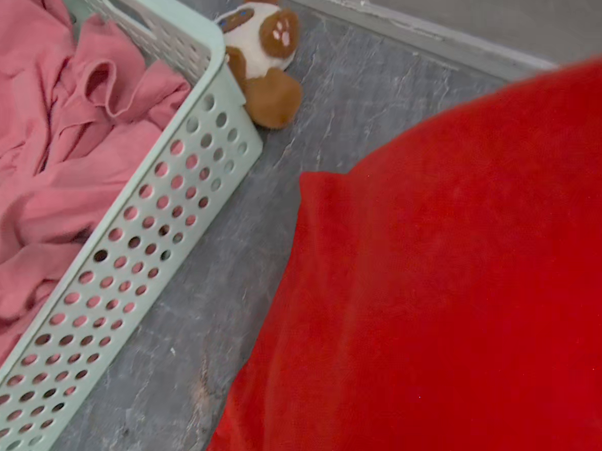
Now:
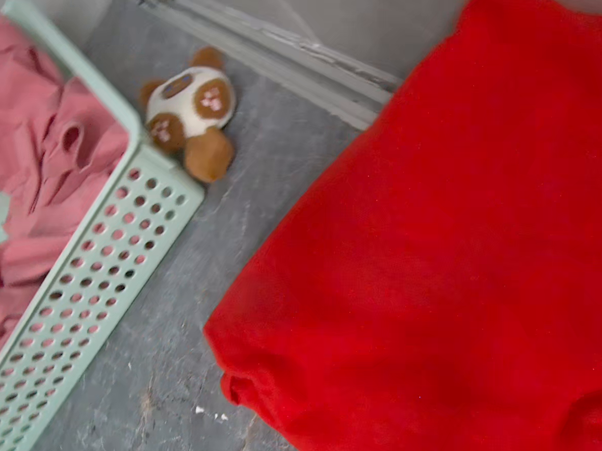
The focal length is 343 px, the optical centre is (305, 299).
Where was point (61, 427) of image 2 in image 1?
[79, 437]
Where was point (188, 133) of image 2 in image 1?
[249, 73]
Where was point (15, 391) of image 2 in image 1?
[32, 388]
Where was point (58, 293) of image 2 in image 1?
[103, 254]
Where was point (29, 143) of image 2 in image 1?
[36, 90]
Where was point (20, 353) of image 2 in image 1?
[47, 334]
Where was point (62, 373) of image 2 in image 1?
[88, 364]
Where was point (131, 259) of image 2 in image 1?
[182, 218]
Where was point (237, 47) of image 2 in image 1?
out of view
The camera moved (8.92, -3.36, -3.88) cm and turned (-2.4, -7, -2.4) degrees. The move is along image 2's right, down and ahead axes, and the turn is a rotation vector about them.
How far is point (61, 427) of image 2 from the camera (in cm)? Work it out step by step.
Same point in image 1: (79, 437)
Lens distortion: small, but non-square pixels can throw off triangulation
Depth ≈ 33.3 cm
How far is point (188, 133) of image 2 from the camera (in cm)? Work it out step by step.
Same point in image 1: (249, 73)
Lens distortion: small, but non-square pixels can throw off triangulation
Depth ≈ 27.2 cm
